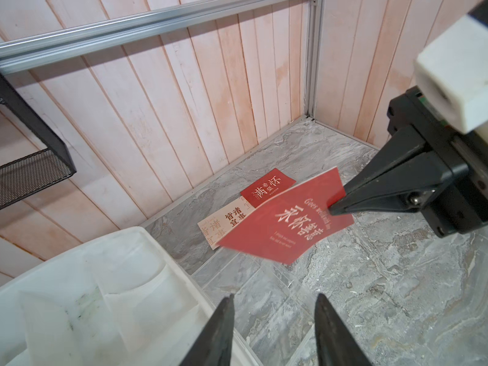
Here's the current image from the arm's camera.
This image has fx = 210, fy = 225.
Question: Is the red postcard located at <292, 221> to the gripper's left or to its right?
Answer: Looks like right.

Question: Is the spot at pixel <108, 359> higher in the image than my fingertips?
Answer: No.

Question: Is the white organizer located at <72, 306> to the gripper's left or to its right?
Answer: Looks like left.

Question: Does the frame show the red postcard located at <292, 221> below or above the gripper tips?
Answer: The red postcard located at <292, 221> appears above the gripper tips in the frame.

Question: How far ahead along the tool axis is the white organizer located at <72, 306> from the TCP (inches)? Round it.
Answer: 3 inches in the pointing direction.

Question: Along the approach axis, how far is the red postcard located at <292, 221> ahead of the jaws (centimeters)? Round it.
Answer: It's 7 centimeters.

